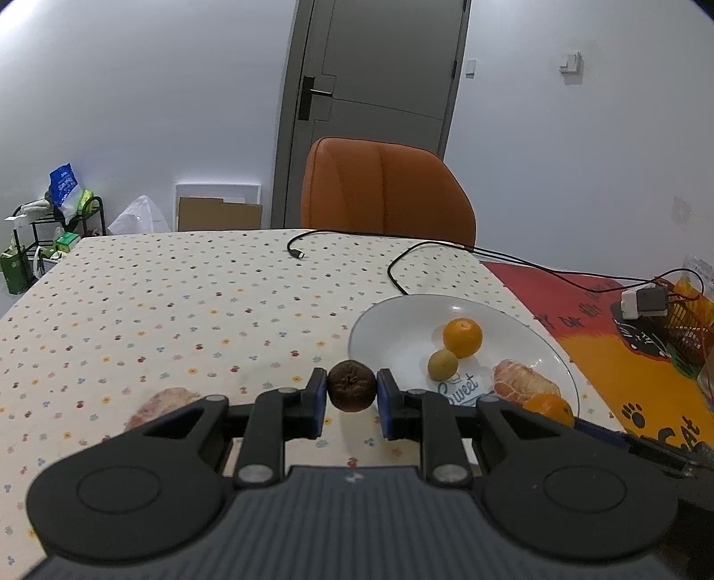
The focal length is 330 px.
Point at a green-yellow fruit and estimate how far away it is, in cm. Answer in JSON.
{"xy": [442, 365], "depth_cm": 26.8}
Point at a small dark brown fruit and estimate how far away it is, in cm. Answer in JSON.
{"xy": [350, 381], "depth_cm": 13.2}
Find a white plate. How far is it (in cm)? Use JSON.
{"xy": [397, 335], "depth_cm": 30.2}
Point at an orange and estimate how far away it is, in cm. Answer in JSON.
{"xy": [462, 335], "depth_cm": 29.4}
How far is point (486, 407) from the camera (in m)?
0.09
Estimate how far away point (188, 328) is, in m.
0.29
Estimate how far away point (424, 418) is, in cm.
8.7
